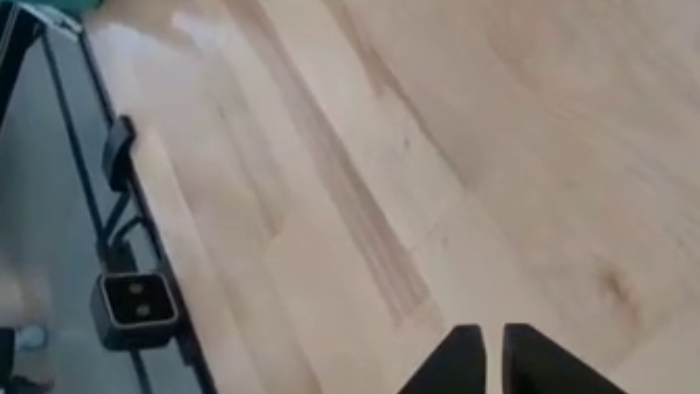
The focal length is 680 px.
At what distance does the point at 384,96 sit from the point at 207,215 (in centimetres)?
17.0

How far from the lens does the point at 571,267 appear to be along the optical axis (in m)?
0.241

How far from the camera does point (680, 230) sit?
21.2cm

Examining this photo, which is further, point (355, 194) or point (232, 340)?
point (232, 340)

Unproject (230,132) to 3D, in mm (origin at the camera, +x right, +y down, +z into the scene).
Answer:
(-72, -39, 426)

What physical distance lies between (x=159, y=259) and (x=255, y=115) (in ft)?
0.472

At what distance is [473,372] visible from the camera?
82 mm

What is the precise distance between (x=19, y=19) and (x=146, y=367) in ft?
5.670

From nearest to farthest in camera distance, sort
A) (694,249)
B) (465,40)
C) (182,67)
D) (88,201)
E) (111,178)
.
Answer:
(694,249)
(465,40)
(182,67)
(111,178)
(88,201)

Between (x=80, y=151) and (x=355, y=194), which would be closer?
(x=355, y=194)

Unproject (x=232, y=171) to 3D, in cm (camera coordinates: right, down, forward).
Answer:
(-7.1, -1.5, 42.4)

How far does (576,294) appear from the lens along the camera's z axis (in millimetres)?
239

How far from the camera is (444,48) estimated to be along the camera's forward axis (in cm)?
29.7

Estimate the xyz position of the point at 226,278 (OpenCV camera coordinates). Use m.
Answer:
(-0.075, 0.050, 0.421)

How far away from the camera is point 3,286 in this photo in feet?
10.398

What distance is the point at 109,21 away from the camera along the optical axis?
57.7 cm

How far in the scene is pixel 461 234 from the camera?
282 mm

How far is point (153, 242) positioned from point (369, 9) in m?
0.253

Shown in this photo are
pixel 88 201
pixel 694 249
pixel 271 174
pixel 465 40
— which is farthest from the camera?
pixel 88 201

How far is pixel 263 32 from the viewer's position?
407 millimetres

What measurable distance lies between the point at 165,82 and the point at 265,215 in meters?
0.161

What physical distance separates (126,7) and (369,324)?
14.24 inches

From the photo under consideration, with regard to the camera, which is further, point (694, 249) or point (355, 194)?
point (355, 194)
